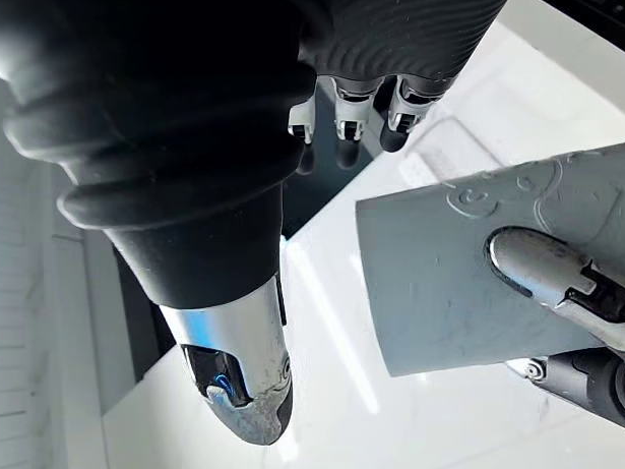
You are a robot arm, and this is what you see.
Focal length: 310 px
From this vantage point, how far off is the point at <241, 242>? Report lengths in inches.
2.4 inches
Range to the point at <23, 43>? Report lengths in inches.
1.6 inches
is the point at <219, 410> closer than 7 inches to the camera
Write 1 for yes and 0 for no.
1
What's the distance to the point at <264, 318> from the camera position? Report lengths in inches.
2.9 inches
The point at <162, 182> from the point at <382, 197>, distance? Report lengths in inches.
2.3 inches
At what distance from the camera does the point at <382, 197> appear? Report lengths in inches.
3.5 inches
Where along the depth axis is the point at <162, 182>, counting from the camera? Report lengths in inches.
1.9 inches
